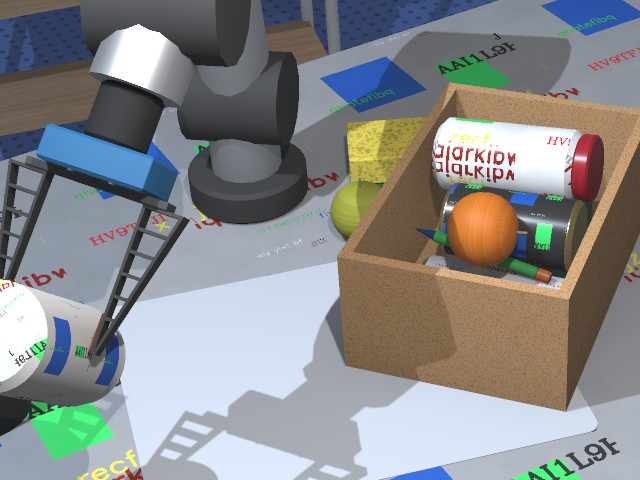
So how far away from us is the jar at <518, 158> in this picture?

1.46 metres

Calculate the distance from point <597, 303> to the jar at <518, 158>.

0.15 metres

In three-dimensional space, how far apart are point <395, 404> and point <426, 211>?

0.24 metres

